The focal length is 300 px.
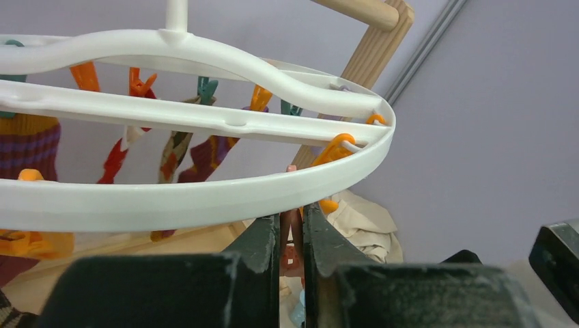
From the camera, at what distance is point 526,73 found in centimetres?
64.3

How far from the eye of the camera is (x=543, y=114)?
2.044 feet

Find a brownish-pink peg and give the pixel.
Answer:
(291, 262)

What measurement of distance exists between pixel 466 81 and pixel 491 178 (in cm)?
24.8

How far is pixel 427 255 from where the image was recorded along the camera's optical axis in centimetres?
82.1

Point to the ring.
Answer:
(205, 198)

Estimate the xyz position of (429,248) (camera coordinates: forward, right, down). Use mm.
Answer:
(818, 376, 235)

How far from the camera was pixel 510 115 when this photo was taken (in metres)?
0.668

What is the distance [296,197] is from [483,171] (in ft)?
2.465

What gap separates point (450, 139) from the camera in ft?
2.526

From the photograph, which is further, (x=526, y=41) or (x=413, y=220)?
(x=413, y=220)

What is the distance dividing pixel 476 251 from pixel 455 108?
364mm

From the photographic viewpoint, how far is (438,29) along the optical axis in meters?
0.771

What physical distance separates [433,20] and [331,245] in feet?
2.846

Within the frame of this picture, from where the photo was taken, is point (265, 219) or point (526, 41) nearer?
point (265, 219)

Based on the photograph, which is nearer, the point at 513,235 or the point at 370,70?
the point at 370,70

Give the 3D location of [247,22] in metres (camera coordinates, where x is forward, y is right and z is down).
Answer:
(0.516, -0.083, -0.248)

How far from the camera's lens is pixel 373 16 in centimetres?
31.6

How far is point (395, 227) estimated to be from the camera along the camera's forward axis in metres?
0.888
